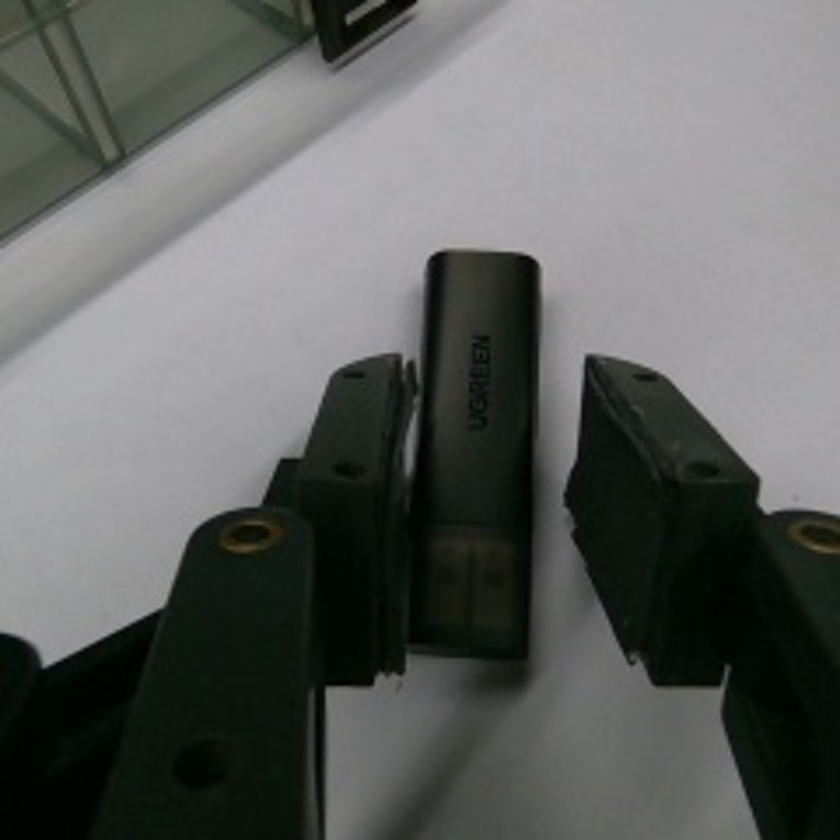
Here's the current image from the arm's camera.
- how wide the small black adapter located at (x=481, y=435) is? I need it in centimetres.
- about 1.4 centimetres
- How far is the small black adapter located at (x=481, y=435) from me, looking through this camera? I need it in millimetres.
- about 99 millimetres
